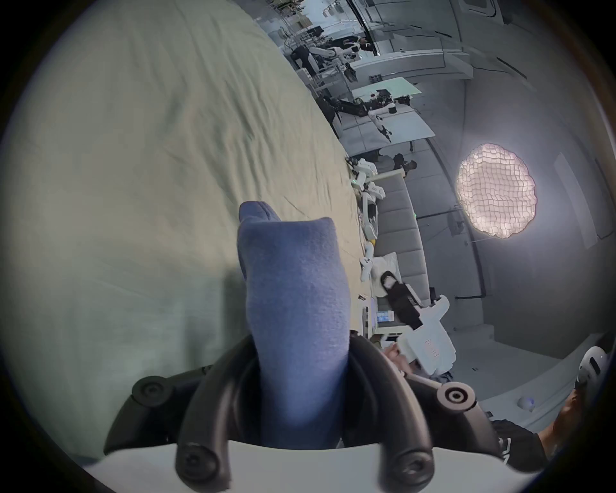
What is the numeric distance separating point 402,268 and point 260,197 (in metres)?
1.10

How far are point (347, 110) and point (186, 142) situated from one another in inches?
112.60

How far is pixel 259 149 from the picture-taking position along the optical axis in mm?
282

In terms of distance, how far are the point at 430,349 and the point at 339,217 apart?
1.665ft

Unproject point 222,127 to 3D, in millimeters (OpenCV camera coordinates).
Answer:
(-124, -173, 208)

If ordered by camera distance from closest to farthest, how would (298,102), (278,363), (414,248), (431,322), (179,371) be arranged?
(278,363)
(179,371)
(431,322)
(298,102)
(414,248)

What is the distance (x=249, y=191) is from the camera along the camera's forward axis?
0.25 metres

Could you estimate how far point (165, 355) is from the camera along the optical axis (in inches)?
4.19

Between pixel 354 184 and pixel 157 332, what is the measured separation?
112.2 cm

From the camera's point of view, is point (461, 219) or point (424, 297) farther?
point (461, 219)

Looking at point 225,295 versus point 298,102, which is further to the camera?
point 298,102

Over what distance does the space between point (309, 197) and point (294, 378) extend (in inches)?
16.38

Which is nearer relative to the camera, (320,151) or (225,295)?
(225,295)

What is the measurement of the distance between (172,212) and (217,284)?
8.8 cm

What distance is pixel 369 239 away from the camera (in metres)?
1.07

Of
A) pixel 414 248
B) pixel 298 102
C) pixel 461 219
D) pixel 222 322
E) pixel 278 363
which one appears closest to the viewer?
pixel 278 363

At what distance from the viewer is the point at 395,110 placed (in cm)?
190.2

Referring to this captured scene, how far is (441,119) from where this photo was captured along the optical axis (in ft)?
14.78

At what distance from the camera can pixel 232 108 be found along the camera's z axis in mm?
225

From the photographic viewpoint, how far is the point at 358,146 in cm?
276.2

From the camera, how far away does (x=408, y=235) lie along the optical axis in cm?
113.4

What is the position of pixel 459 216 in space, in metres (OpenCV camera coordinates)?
(4.589, -0.918, 4.222)

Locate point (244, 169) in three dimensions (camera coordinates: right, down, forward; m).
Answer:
(-0.095, -0.115, 0.243)
